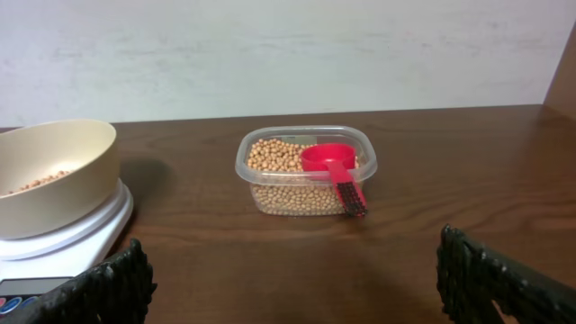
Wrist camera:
Prompt: Nearest to the fingers out of the container located at (291,193) and the bowl located at (67,145)?
Response: The container is nearer.

Prompt: The red scoop, relative to the gripper: left side or right side?
Response: The answer is right.

Prompt: How far laterally do the gripper fingers have to travel to be aligned with the scale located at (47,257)?
Response: Something like 9.2 inches to the left.

Prompt: Please estimate how far the scale lies ahead of the gripper tips along its pointing axis.
Response: Roughly 5.7 inches ahead of the tips.

Prompt: How far away along the pointing direction is the red scoop from the gripper fingertips?
Response: Roughly 8.5 inches.

